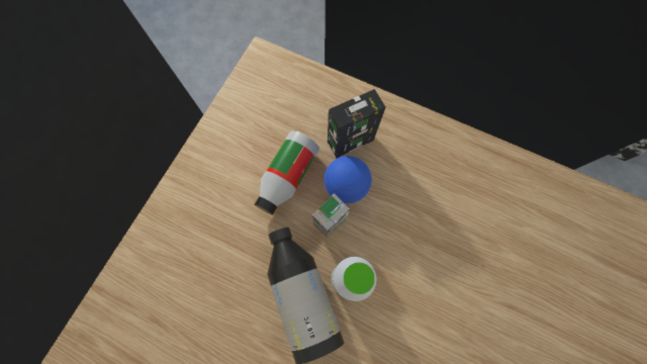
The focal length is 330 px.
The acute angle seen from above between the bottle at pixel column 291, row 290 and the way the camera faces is 22 degrees.
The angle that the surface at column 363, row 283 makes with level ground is 0 degrees.
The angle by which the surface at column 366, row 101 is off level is 0 degrees.
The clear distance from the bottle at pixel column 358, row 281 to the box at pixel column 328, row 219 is 40 mm.
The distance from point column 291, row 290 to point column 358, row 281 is 109 mm.
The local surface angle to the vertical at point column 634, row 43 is 0 degrees.
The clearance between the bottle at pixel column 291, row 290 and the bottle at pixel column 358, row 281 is 11 mm.
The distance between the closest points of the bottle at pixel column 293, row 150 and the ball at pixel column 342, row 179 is 26 mm.
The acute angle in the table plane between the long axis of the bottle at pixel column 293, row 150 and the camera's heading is 28 degrees.
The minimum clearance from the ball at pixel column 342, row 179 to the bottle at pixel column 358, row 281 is 77 mm.
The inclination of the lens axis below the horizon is 73 degrees.
